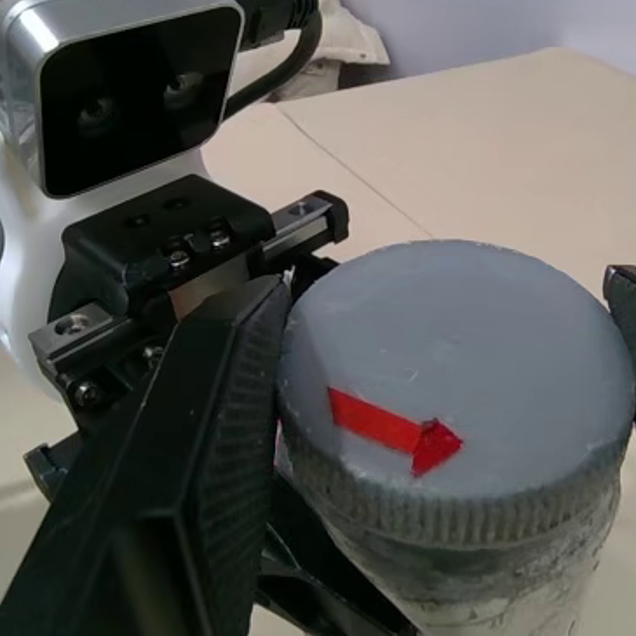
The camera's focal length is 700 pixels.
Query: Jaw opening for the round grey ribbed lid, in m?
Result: 0.045
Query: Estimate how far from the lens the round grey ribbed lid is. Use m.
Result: 0.093
